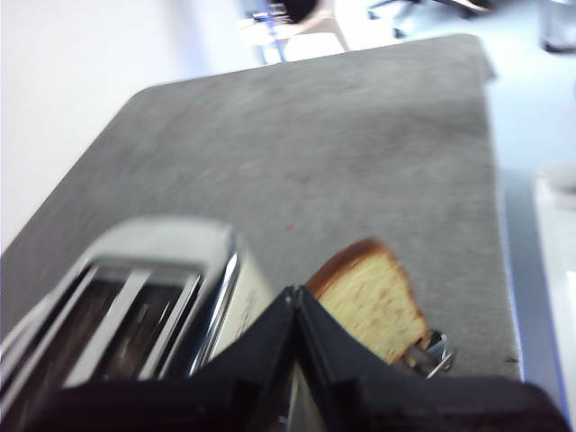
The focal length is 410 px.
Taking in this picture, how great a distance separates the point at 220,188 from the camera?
2.121 feet

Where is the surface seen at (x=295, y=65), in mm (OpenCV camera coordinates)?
(1, -318, 859)

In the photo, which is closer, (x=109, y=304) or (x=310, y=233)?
(x=109, y=304)

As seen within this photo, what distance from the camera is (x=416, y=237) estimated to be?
473 mm

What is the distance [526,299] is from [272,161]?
0.402 meters

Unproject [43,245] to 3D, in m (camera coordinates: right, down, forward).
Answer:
(-0.418, 0.048, 0.684)

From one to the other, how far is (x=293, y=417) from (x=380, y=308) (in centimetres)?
12.4

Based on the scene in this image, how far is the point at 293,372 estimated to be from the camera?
115 mm

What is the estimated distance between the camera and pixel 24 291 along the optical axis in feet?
2.038

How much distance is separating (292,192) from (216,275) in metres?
0.325

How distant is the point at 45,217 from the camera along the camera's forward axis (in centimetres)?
74.2

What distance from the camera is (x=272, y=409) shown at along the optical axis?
86 millimetres

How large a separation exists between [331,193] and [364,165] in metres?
0.067

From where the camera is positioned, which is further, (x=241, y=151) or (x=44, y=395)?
(x=241, y=151)

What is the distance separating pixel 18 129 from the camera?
29.24 inches

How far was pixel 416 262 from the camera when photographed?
45.0cm

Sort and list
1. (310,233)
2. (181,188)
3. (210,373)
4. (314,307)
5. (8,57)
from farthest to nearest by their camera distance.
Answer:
(8,57) → (181,188) → (310,233) → (314,307) → (210,373)

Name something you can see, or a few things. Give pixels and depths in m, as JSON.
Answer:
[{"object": "bread", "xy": [369, 298], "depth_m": 0.327}, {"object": "toaster", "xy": [136, 298], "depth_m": 0.290}]
